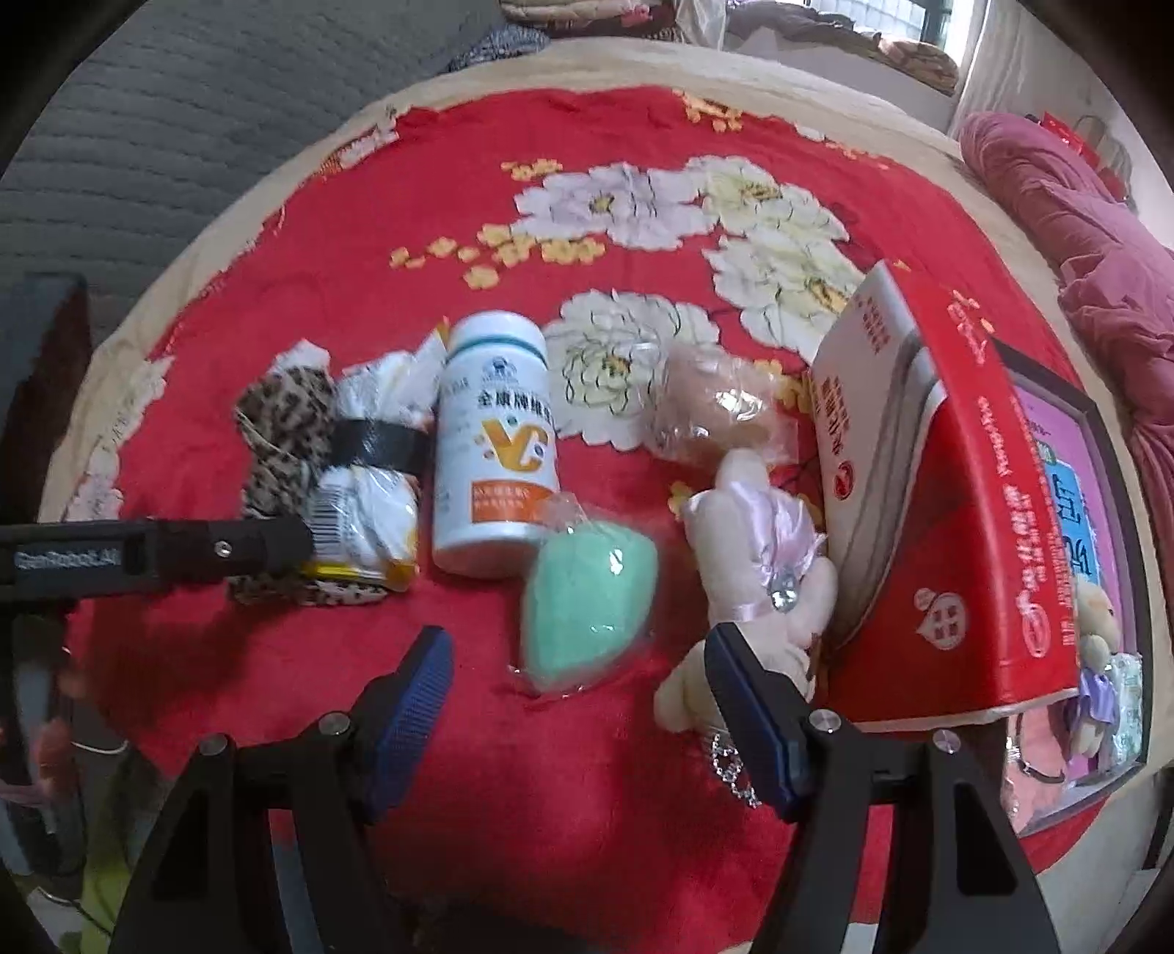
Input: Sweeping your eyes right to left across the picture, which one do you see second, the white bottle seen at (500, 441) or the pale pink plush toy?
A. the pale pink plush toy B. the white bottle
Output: B
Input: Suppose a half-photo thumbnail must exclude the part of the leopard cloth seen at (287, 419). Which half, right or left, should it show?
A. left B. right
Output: B
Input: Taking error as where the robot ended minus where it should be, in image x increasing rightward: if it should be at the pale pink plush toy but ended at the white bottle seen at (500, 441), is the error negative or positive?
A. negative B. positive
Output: A
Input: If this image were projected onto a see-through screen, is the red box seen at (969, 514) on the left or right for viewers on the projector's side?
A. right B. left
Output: A
